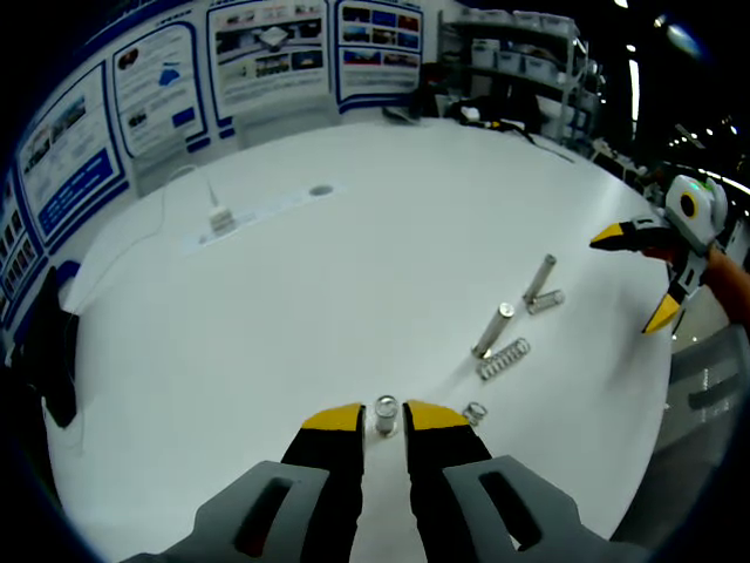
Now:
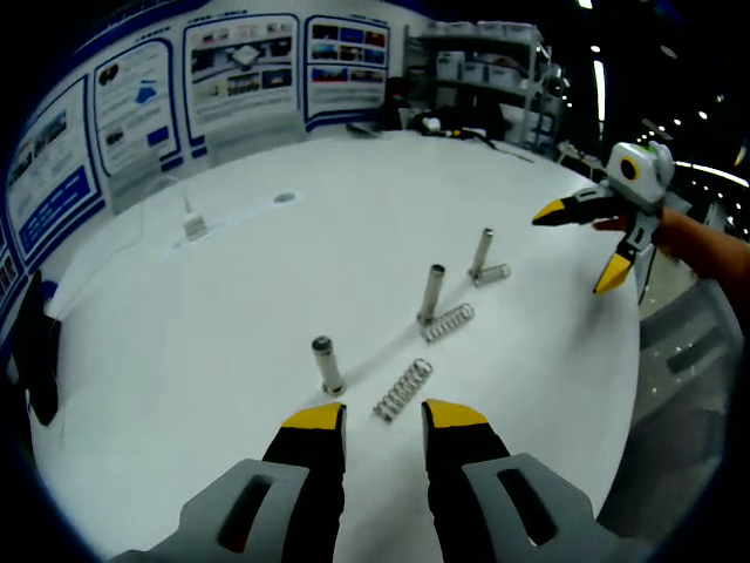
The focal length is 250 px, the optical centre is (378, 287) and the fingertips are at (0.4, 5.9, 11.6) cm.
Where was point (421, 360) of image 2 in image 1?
[475, 404]
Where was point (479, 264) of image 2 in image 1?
[536, 289]
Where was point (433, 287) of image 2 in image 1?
[496, 327]
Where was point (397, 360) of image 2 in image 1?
[451, 400]
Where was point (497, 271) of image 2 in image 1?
[552, 297]
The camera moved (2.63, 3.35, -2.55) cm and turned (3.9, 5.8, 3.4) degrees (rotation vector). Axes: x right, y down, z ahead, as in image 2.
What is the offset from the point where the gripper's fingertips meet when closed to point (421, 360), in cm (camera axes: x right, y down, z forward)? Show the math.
In image 1: (475, 404)
Lens distortion: too large to triangulate
Estimated depth ≈ 17.6 cm
Right of the camera ≈ 3.1 cm
Down from the camera ≈ 5.4 cm
From the fingertips = (right, down, depth) − fingertips = (3.1, 5.4, 17.6) − (0.4, 5.9, 11.6) = (2.7, -0.5, 6.0) cm
Between the fingers? no
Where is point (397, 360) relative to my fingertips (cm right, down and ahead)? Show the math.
In image 1: (451, 400)
Lens distortion: too large to triangulate
Estimated depth ≈ 18.6 cm
Right of the camera ≈ 1.5 cm
Down from the camera ≈ 5.6 cm
From the fingertips = (right, down, depth) − fingertips = (1.5, 5.6, 18.6) − (0.4, 5.9, 11.6) = (1.1, -0.3, 7.0) cm
Between the fingers? no
